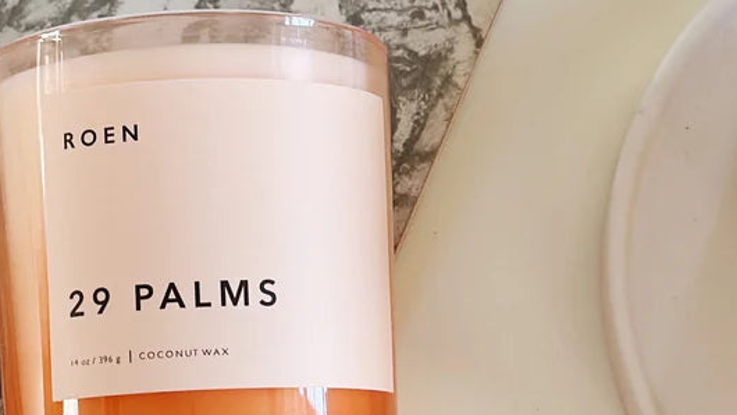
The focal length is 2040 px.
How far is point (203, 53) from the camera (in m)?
0.450
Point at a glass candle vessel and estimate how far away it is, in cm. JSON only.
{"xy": [195, 273], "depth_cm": 44.7}
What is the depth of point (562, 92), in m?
0.539
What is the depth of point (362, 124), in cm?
46.9
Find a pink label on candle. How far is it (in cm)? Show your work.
Pixel: (217, 236)
Edge pixels: (46, 224), (388, 251)
Apparent size = sqrt((388 - 46)^2 + (251 - 224)^2) = 343 px
Physical size ≈ 7.6 cm
Depth = focal length * physical size / apparent size = 2040 * 7.6 / 343 = 45.2 cm
